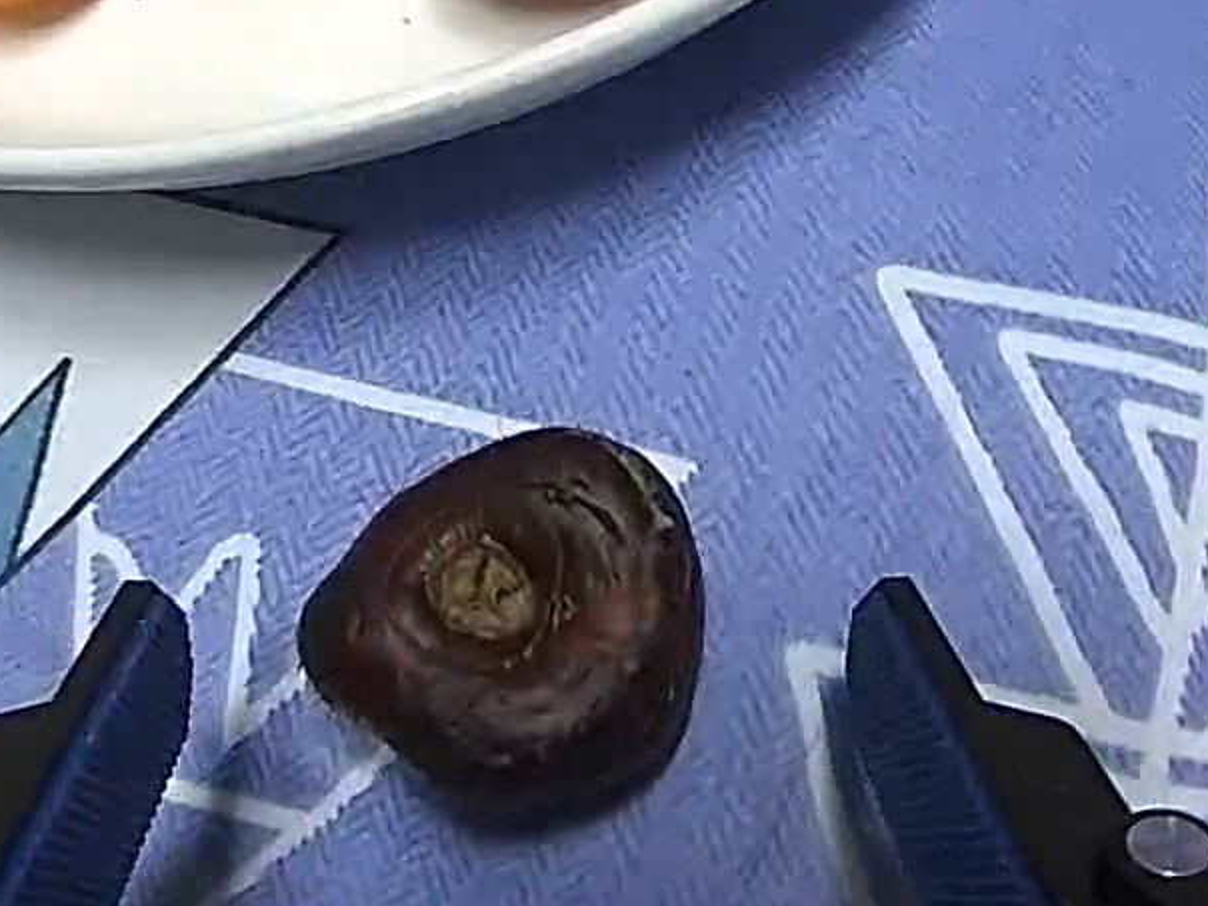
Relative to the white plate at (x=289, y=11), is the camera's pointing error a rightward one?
yes

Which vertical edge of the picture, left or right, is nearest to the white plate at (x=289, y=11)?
left

